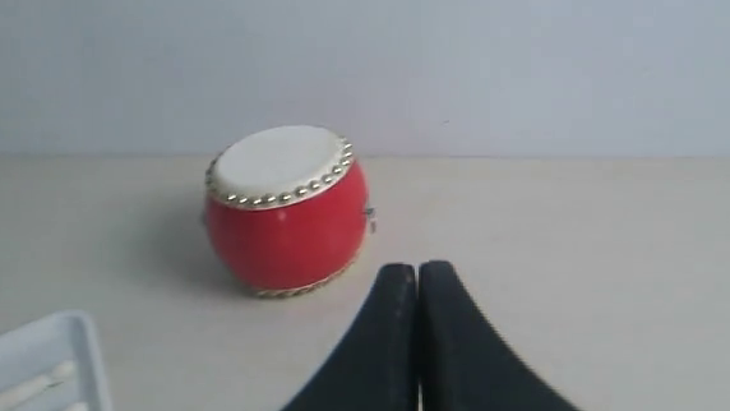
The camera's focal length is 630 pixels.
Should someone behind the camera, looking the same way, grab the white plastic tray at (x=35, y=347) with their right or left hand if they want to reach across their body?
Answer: Right.
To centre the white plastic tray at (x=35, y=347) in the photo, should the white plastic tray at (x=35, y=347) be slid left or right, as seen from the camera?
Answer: Right.
